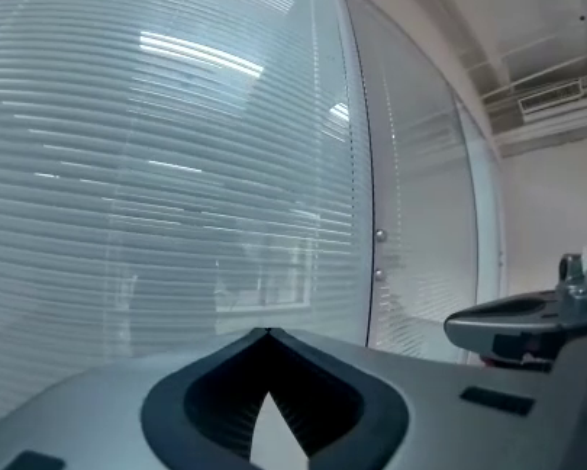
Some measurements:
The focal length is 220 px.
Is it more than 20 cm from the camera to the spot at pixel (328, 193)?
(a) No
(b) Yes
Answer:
(b)
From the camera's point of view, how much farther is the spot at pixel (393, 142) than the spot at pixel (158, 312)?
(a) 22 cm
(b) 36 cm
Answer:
(b)
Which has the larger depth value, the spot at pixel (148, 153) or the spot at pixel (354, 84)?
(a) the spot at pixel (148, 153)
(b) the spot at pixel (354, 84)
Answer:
(b)
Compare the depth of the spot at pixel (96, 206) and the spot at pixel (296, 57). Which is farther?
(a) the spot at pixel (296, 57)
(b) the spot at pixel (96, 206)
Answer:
(a)
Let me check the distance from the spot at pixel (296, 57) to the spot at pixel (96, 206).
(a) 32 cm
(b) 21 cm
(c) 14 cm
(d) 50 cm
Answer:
(d)
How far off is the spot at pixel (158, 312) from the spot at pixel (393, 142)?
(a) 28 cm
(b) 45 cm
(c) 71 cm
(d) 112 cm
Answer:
(c)
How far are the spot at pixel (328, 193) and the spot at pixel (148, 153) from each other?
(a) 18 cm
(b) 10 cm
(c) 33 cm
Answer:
(c)
